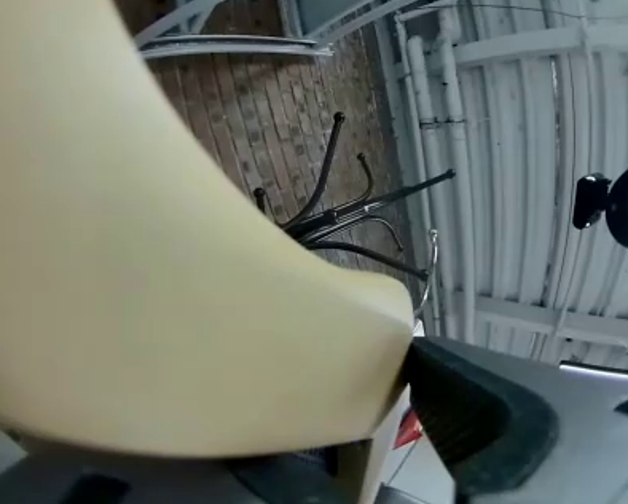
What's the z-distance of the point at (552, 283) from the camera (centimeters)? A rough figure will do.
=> about 124 centimeters
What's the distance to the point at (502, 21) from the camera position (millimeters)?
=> about 730 millimeters
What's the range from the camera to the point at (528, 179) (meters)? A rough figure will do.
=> about 1.09 meters
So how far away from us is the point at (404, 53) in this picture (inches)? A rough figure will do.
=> about 38 inches
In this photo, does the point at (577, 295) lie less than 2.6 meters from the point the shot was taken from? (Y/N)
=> Y
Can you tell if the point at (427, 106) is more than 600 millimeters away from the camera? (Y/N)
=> Y
